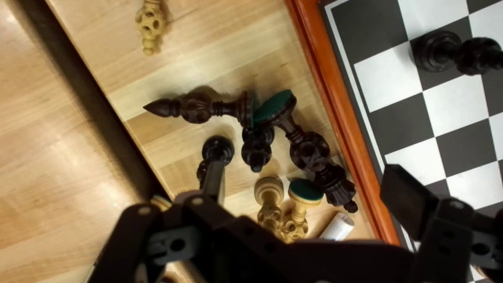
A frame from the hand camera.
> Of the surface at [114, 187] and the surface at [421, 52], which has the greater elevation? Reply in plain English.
It's the surface at [421, 52].
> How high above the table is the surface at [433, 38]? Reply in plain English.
It's 1.1in up.
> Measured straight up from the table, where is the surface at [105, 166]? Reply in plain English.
It's 0.0in up.
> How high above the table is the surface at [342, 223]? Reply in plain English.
It's 0.8in up.
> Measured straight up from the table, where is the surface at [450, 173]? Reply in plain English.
Its height is 0.8in.
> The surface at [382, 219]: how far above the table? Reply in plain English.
It's 0.8in up.
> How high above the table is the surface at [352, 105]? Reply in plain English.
It's 0.8in up.
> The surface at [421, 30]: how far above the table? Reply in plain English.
Its height is 0.8in.
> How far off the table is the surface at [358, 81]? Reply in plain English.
It's 0.8in up.
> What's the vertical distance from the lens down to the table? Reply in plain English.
The camera is at 9.4in.
